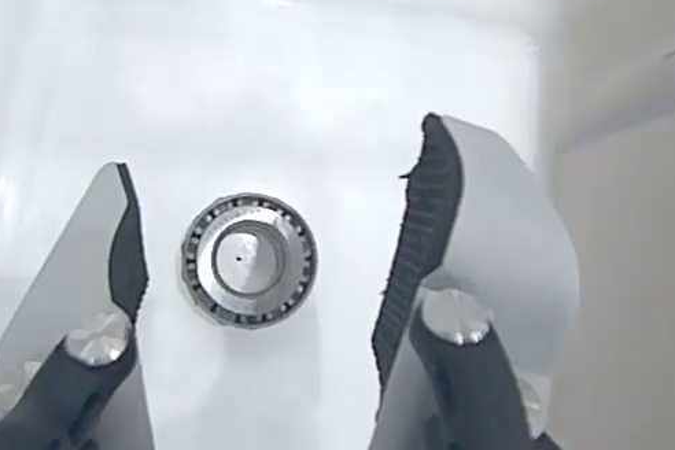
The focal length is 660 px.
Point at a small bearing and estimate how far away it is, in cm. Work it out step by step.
Position in the image: (246, 258)
Endpoints: (249, 194), (249, 328)
Apparent size = 328 - 194 = 134 px
Real size: about 3.7 cm
Depth = focal length * real size / apparent size = 660 * 3.7 / 134 = 18.2 cm
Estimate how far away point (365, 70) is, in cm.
21.3
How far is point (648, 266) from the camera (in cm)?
16.1
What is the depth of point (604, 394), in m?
0.170
